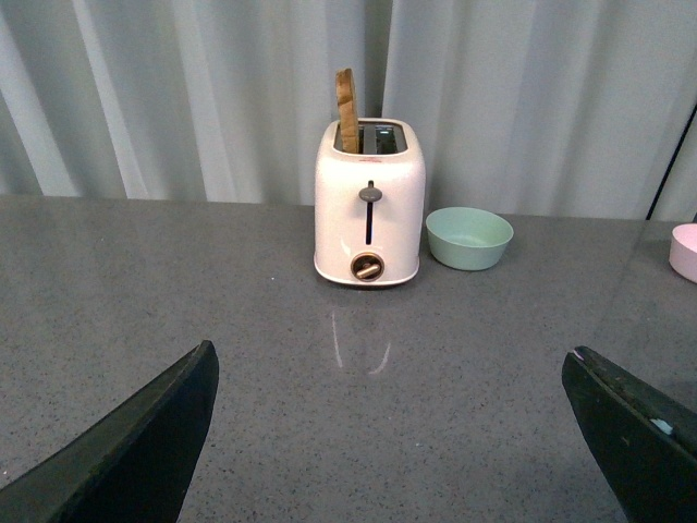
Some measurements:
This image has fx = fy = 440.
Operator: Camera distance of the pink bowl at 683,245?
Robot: 58.3 cm.
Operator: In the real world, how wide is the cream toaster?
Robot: 12.3 cm.
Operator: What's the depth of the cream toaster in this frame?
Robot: 44.9 cm.
